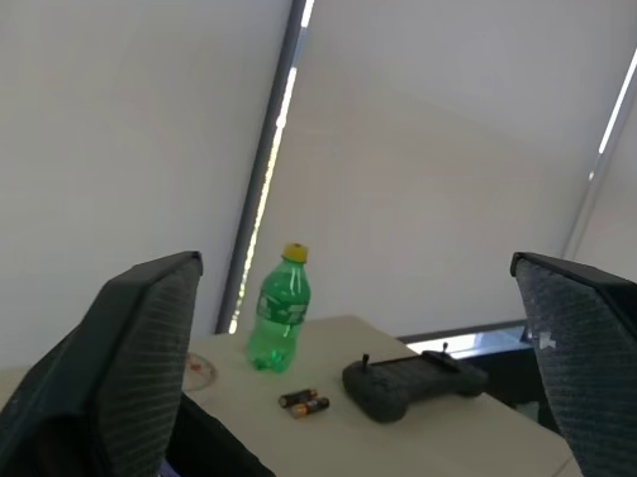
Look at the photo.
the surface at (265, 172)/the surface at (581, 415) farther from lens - The surface at (265, 172)
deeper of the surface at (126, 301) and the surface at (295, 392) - The surface at (295, 392)
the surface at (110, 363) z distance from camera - 6.2 centimeters
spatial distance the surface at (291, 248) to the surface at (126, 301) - 55.0 centimeters
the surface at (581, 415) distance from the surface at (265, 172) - 87.1 centimeters
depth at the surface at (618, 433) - 7.1 centimeters
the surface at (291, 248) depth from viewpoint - 62.2 centimeters
